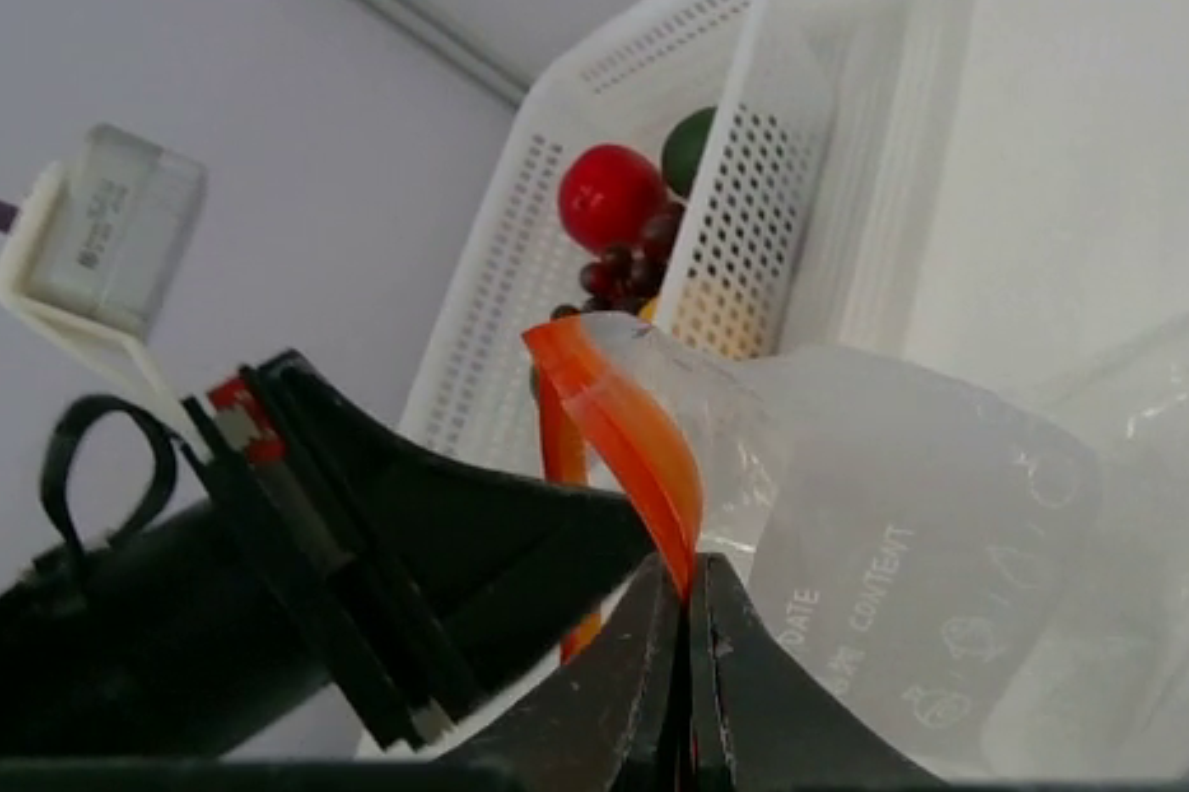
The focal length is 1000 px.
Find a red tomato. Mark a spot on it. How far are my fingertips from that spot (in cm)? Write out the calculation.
Where the fingertips would meet: at (687, 574), depth ≈ 14.9 cm
Red tomato: at (614, 189), depth ≈ 66.0 cm
Ahead = object depth - fingertip depth = 66.0 - 14.9 = 51.1 cm
Right of the fingertips ≈ -6.1 cm
Down from the fingertips ≈ -18.5 cm
Straight-line distance = √(ahead² + right² + down²) = √(51.1² + (-6.1)² + (-18.5)²) = 54.7 cm
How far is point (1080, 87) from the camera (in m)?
0.479
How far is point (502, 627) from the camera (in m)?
0.252
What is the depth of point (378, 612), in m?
0.232
